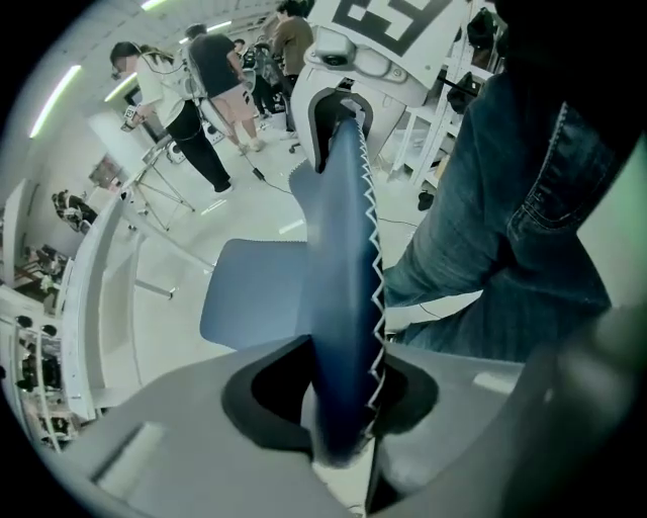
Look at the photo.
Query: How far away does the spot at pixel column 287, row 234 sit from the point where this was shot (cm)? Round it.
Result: 103 centimeters
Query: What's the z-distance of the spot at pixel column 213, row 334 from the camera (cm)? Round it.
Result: 40 centimeters
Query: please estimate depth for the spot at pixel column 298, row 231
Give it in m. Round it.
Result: 1.04 meters
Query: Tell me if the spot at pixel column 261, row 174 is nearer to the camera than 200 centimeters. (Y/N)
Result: Y
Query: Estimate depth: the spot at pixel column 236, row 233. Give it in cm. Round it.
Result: 107 centimeters
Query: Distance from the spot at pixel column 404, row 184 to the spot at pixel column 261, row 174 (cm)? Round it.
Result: 132 centimeters
